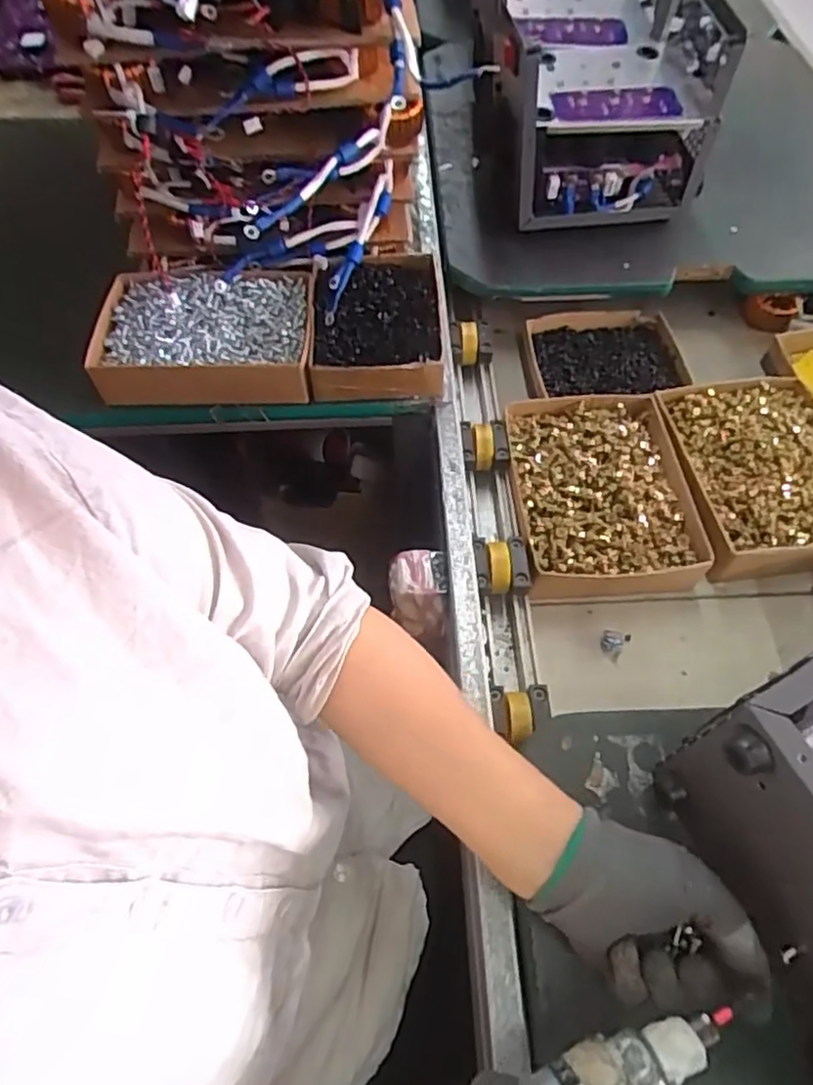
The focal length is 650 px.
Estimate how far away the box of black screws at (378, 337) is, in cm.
67.5
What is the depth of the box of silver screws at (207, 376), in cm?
66.5
